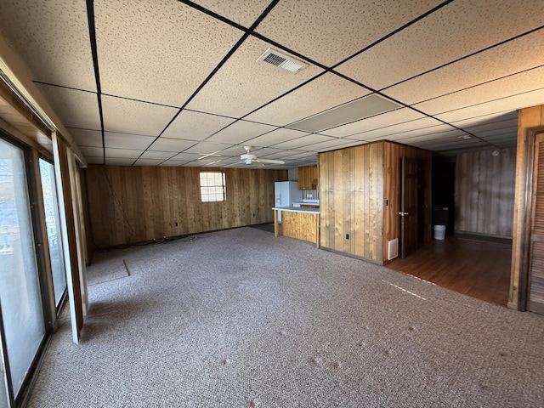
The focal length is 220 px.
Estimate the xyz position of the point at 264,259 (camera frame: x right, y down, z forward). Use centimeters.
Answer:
(-15, 112, 441)

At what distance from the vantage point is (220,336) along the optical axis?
7.02 feet

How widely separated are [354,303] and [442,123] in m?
2.50

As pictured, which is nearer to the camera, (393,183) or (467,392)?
(467,392)

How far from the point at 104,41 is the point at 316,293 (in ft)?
10.0

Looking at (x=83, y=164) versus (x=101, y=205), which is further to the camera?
(x=101, y=205)

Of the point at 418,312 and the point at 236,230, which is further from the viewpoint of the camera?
the point at 236,230

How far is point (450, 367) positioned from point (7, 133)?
3795 mm

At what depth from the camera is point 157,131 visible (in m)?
2.71

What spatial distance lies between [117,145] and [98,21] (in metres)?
3.07

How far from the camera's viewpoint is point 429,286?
302cm

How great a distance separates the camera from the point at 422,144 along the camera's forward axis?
170 inches

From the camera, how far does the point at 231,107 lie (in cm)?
200

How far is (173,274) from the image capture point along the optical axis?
12.5 ft

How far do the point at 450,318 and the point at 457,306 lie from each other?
1.09 ft

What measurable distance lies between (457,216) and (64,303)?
8.57 meters

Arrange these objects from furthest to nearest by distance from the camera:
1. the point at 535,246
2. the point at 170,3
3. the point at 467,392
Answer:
1. the point at 535,246
2. the point at 467,392
3. the point at 170,3

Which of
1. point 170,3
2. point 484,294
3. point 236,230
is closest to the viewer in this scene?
point 170,3

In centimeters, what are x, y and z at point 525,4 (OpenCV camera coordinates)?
(104, -82, 90)

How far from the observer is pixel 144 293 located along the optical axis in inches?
122

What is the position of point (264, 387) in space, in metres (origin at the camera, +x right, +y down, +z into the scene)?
(-0.05, 1.32, 1.57)

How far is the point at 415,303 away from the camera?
2.61 metres

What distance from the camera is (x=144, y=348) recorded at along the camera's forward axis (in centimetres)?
201
